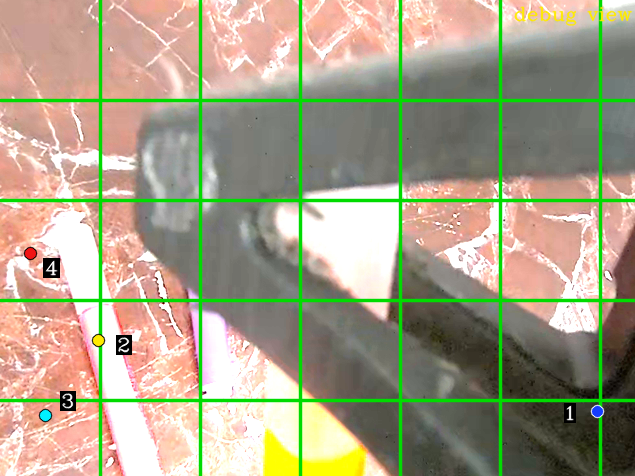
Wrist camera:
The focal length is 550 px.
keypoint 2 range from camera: 9 inches
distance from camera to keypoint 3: 9 inches
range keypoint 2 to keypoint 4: 2 inches
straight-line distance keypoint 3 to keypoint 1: 9 inches
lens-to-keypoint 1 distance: 3 inches
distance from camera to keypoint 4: 10 inches
